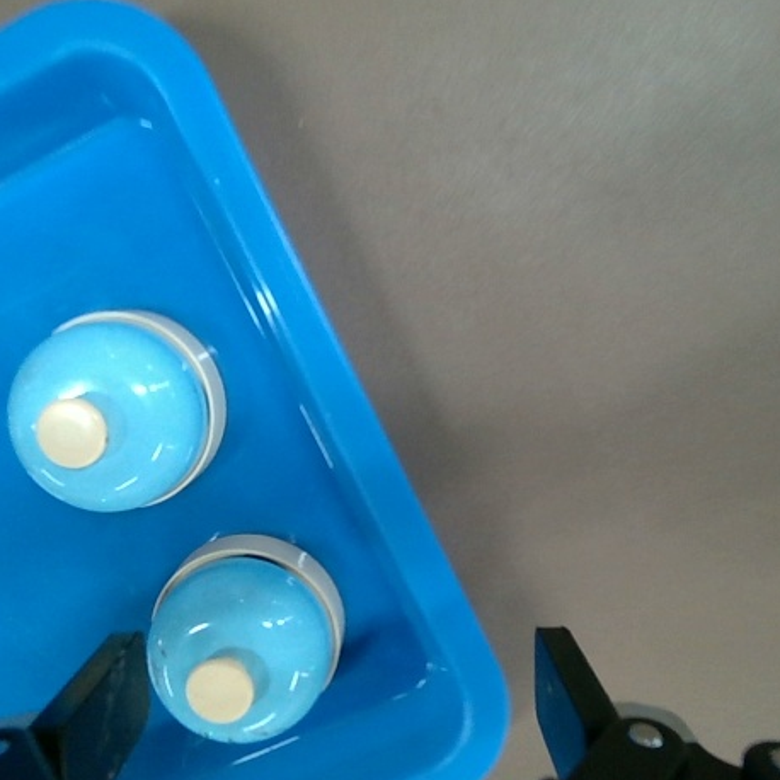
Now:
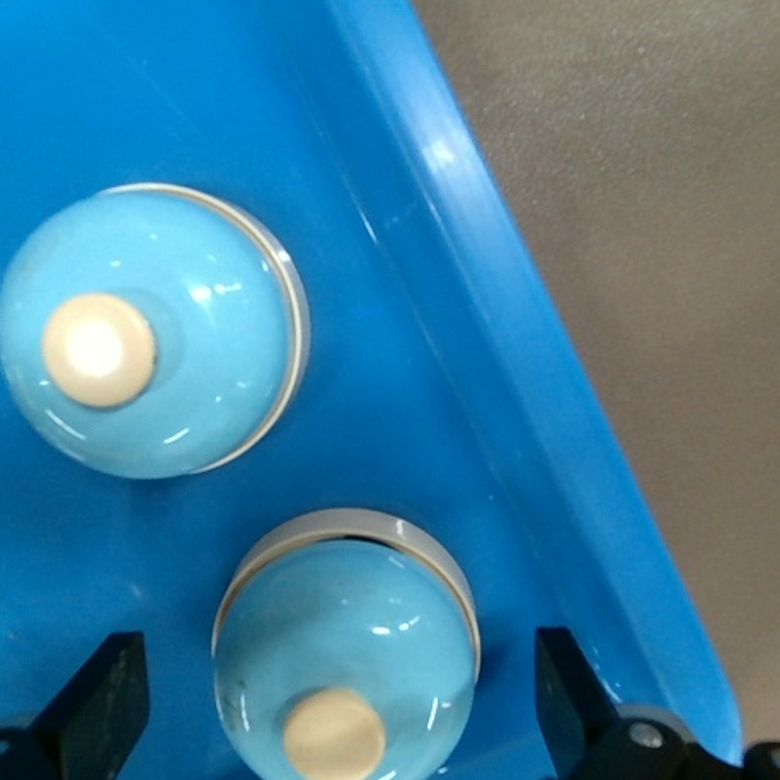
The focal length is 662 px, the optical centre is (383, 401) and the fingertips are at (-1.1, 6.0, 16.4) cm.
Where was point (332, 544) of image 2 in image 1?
[234, 560]
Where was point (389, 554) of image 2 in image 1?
[273, 568]
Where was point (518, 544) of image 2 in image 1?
[375, 564]
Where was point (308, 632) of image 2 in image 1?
[211, 620]
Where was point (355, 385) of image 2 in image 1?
[259, 444]
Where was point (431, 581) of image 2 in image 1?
[302, 588]
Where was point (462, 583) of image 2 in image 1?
[331, 591]
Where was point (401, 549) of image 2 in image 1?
[283, 565]
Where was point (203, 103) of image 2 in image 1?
[151, 250]
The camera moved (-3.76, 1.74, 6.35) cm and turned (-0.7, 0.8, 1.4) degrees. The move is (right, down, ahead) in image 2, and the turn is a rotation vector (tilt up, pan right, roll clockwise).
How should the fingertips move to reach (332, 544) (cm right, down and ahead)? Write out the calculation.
Same point in image 1: (234, 560)
Lens distortion: small
Corrected for the turn = (234, 560) rotated by (0.7, -0.8, -1.4) degrees = (229, 556)
Parallax in x = 229 − 332 = -103 px
Pixels from centre = 229 − 383 = -154 px
Depth = (focal length × move right − pixels from centre × move ahead) / parallax = (662 × (-3.76) − (-154) × 6.35) / (-103) = (-2489.12 − (-977.9)) / (-103) = -1511.22 / (-103) = 14.7 cm
Right of the camera = (x − centre x) × depth / focal length = (332 − 383) × 14.7 / 662 = -1.1 cm
Down from the camera = (y − centre y) × depth / focal length = (544 − 401) × 14.7 / 662 = 3.2 cm
From the fingertips = (right, down, depth) − fingertips = (-1.1, 3.2, 14.7) − (-1.1, 6.0, 16.4) = (0.0, -2.8, -1.7) cm
Is that point where the fingertips would close? no
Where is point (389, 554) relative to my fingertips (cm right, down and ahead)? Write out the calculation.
Same point in image 1: (273, 568)
Lens distortion: small
Corrected for the turn = (273, 568) rotated by (0.7, -0.8, -1.4) degrees = (268, 563)
Parallax in x = 268 − 389 = -121 px
Pixels from centre = 268 − 383 = -115 px
Depth = (focal length × move right − pixels from centre × move ahead) / parallax = (662 × (-3.76) − (-115) × 6.35) / (-121) = (-2489.12 − (-730.25)) / (-121) = -1758.87 / (-121) = 14.5 cm
Right of the camera = (x − centre x) × depth / focal length = (389 − 383) × 14.5 / 662 = 0.1 cm
Down from the camera = (y − centre y) × depth / focal length = (554 − 401) × 14.5 / 662 = 3.4 cm
From the fingertips = (right, down, depth) − fingertips = (0.1, 3.4, 14.5) − (-1.1, 6.0, 16.4) = (1.2, -2.6, -1.9) cm
Is that point where the fingertips would close? no
